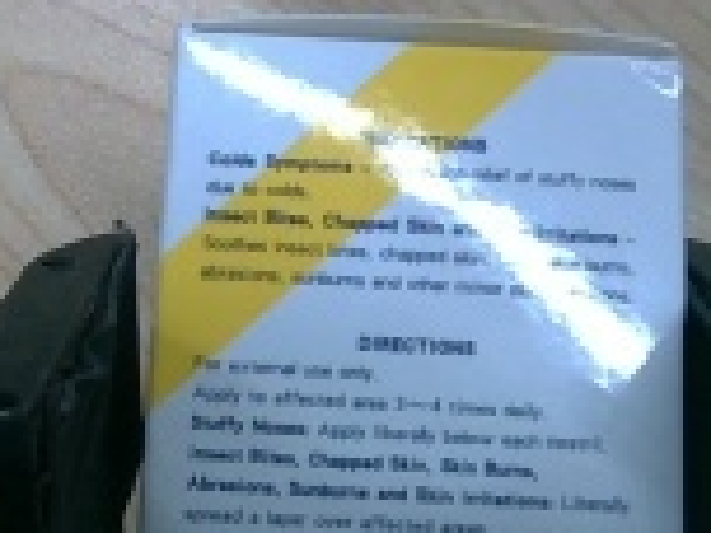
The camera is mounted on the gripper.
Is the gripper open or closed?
Open, with its fingers apart
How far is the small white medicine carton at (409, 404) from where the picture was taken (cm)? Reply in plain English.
It's about 8.4 cm away.
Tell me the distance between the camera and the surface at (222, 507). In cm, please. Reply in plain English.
Close to 8.2 cm.
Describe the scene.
A pale, glossy medicine box with a diagonal yellow stripe and dark printed text sits between two black gripper fingers. A bright streak of glare crosses the box and hides some of the words. Behind it is a light wood-grain surface.
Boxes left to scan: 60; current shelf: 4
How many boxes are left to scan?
60 boxes
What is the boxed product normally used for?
Relieving stuffy noses and soothing skin irritations
